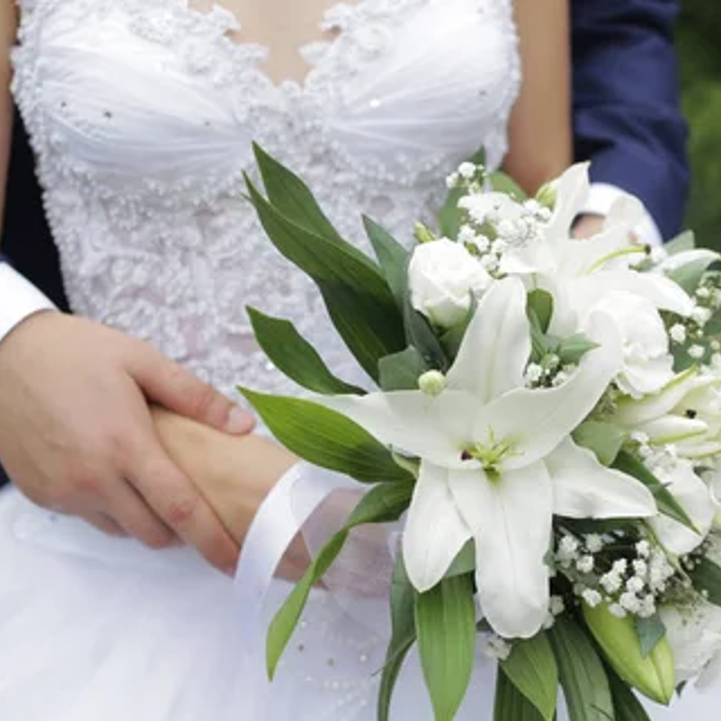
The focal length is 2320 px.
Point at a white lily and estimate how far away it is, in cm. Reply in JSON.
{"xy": [501, 460], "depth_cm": 106.3}
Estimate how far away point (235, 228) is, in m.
1.287
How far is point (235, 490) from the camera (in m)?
1.193
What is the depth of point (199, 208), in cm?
128.0
